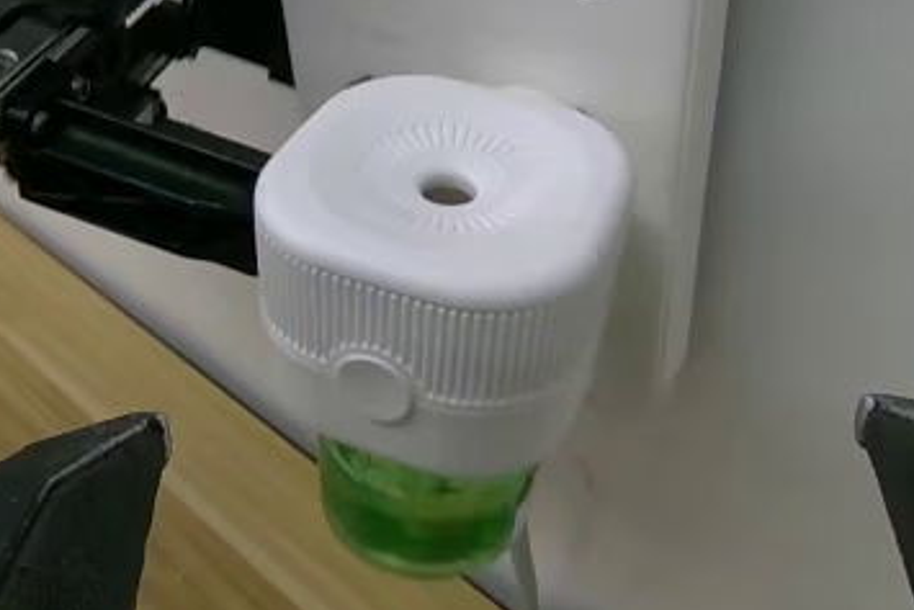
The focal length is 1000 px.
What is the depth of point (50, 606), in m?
0.072
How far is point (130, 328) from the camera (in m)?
0.556
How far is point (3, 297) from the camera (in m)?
0.586
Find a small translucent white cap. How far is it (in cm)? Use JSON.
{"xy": [441, 220], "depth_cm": 15.0}
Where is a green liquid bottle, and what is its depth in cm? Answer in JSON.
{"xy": [408, 518], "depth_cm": 18.1}
